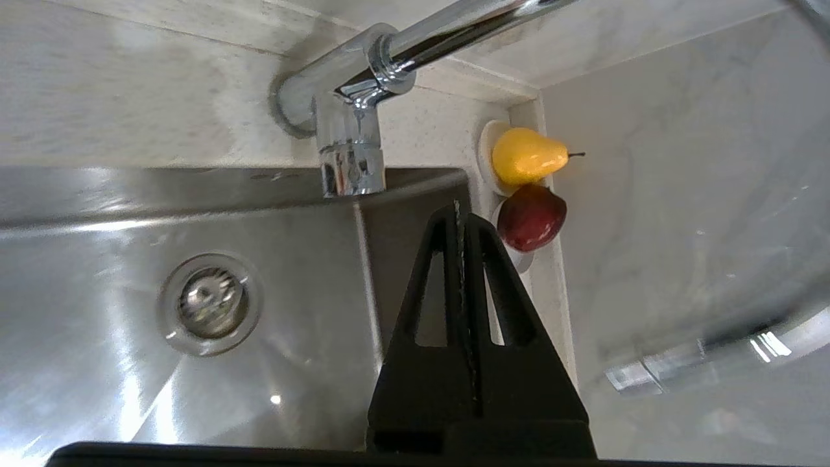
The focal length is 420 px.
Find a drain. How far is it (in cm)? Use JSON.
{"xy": [209, 303], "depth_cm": 49.7}
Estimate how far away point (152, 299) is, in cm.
45.0
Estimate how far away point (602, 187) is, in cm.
55.5
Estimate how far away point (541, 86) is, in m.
0.58
